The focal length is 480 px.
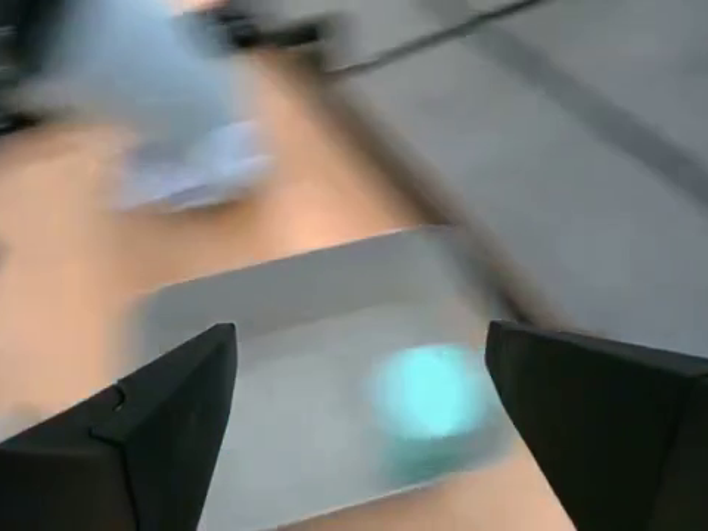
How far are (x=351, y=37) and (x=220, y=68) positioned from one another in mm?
1833

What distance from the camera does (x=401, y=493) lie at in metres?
0.249

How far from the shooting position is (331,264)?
0.298 m

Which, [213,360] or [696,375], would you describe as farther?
[213,360]

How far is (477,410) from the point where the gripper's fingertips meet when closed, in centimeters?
12.3

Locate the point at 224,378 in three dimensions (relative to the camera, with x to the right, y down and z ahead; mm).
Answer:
(-26, 23, 95)

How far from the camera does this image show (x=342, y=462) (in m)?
0.295

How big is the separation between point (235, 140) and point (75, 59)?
12.1 cm

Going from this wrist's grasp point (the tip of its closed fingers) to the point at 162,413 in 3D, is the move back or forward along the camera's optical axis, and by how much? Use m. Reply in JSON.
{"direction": "back", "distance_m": 0.042}

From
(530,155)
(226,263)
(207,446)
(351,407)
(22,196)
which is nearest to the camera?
(207,446)

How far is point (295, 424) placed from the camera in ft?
1.012

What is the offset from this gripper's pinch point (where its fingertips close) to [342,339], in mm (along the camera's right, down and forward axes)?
(-12, 34, 230)

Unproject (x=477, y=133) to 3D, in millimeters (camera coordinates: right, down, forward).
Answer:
(411, -444, 1644)

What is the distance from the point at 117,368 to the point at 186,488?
0.969ft

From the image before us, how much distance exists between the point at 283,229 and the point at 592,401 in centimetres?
34.1

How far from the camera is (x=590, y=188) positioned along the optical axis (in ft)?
4.907

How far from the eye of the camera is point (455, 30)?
199.6 centimetres

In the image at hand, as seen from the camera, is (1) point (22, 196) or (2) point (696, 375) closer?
(2) point (696, 375)

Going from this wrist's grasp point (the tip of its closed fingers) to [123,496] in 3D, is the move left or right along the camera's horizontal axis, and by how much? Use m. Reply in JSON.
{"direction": "left", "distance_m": 0.031}

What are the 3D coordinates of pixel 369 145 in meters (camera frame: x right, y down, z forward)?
(0.014, -0.112, 0.450)

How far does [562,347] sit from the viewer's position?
3.34 inches

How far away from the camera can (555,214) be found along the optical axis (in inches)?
56.68

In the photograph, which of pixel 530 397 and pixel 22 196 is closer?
pixel 530 397

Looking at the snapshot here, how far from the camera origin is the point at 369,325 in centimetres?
34.5

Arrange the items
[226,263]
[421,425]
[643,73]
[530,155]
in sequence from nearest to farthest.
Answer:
[421,425] → [226,263] → [530,155] → [643,73]

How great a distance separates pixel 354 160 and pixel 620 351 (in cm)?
38.0

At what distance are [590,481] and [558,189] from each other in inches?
61.16
